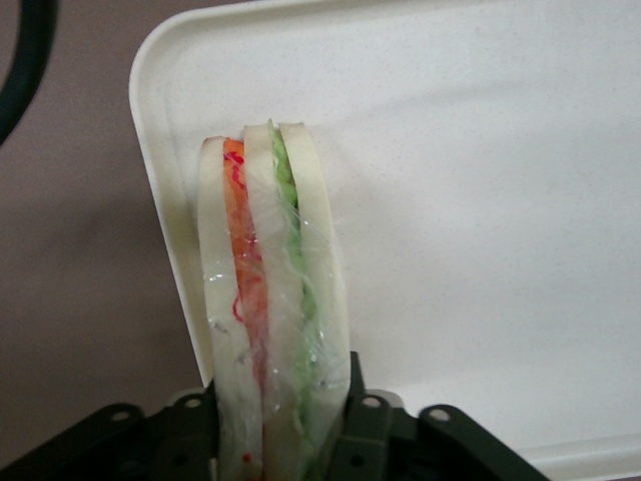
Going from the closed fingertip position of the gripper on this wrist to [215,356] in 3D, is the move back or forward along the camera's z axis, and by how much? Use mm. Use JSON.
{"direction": "back", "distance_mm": 50}

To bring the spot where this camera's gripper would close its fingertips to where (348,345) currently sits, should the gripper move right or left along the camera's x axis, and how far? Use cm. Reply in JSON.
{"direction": "right", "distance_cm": 2.0}

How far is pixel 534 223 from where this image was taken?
0.191m

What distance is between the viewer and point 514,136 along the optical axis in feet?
0.587

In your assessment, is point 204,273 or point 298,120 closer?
point 204,273

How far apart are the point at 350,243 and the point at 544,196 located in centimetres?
9.7

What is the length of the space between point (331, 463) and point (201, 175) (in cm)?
9.6

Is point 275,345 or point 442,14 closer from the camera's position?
point 275,345

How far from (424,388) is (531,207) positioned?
0.111 metres

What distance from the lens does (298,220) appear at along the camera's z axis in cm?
12.2

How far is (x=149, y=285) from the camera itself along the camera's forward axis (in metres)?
0.195

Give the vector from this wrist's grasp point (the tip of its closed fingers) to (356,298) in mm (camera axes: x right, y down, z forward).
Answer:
(29, -26, 34)

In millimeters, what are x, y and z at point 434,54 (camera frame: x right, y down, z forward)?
(48, -83, 168)

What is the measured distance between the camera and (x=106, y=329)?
20.0cm

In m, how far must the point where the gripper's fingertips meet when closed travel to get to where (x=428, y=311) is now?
0.079

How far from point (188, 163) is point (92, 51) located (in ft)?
0.196

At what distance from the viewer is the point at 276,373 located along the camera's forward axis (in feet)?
0.356

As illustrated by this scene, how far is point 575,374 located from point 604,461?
0.067m

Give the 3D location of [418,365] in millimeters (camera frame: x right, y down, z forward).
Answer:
(52, 65, 211)

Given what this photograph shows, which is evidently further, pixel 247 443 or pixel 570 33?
pixel 570 33

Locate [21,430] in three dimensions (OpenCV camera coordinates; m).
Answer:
(-0.167, 0.102, 0.215)

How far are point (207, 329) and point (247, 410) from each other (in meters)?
0.096

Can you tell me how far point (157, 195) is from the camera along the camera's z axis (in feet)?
0.571

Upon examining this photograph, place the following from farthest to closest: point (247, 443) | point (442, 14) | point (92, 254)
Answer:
point (92, 254) → point (442, 14) → point (247, 443)

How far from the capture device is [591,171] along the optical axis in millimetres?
185

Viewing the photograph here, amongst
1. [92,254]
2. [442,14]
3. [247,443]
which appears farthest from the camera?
[92,254]

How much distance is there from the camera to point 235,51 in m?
0.164
